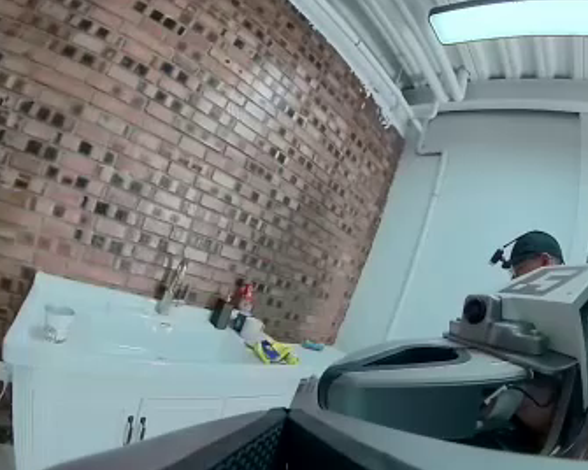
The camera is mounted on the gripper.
Q1. Point 339,314 is less than 1m from camera, true? (Y/N)
A1. N

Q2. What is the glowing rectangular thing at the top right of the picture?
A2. A ceiling light

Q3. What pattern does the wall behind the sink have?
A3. Brick pattern with scattered dark bricks

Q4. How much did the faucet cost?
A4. Can't tell from the photo

